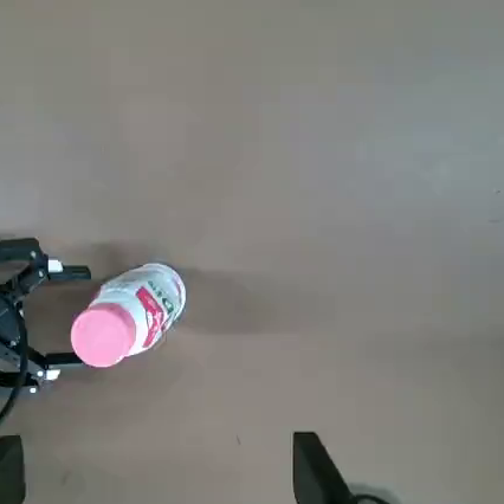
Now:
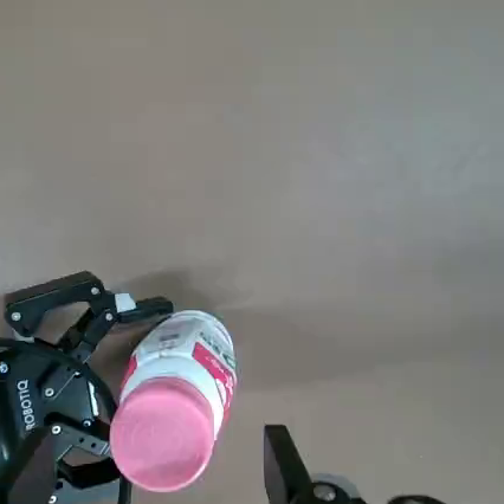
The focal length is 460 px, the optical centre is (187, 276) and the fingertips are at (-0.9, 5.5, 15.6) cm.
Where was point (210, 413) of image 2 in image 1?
[131, 332]
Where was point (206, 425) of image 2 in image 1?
[127, 338]
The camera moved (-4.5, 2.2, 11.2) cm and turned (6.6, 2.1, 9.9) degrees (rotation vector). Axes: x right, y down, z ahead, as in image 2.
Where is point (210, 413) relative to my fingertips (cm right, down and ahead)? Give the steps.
In image 1: (131, 332)
Lens distortion: small
With the camera's turn undone = (131, 332) rotated by (-6.6, -2.1, -9.9) degrees = (128, 398)
Parallax in x = 128 - 210 = -82 px
Pixels from centre = 128 - 187 = -59 px
Depth = (focal length * move right - pixels from centre * move ahead) / parallax = (460 * (-4.5) - (-59) * 11.2) / (-82) = (-2070 - (-660.8)) / (-82) = -1409.2 / (-82) = 17.2 cm
Right of the camera = (x - centre x) * depth / focal length = (210 - 187) * 17.2 / 460 = 0.9 cm
Down from the camera = (y - centre y) * depth / focal length = (413 - 276) * 17.2 / 460 = 5.1 cm
Offset = (right, down, depth) - fingertips = (0.9, 5.1, 17.2) - (-0.9, 5.5, 15.6) = (1.8, -0.4, 1.6) cm
Between the fingers? no
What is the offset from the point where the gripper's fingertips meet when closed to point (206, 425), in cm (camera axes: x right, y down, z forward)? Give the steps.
In image 1: (127, 338)
Lens distortion: small
With the camera's turn undone = (127, 338) rotated by (-6.6, -2.1, -9.9) degrees = (125, 405)
Parallax in x = 125 - 206 = -81 px
Pixels from centre = 125 - 187 = -62 px
Depth = (focal length * move right - pixels from centre * move ahead) / parallax = (460 * (-4.5) - (-62) * 11.2) / (-81) = (-2070 - (-694.4)) / (-81) = -1375.6 / (-81) = 17.0 cm
Right of the camera = (x - centre x) * depth / focal length = (206 - 187) * 17.0 / 460 = 0.7 cm
Down from the camera = (y - centre y) * depth / focal length = (425 - 276) * 17.0 / 460 = 5.5 cm
Offset = (right, down, depth) - fingertips = (0.7, 5.5, 17.0) - (-0.9, 5.5, 15.6) = (1.6, 0.0, 1.4) cm
Between the fingers? maybe
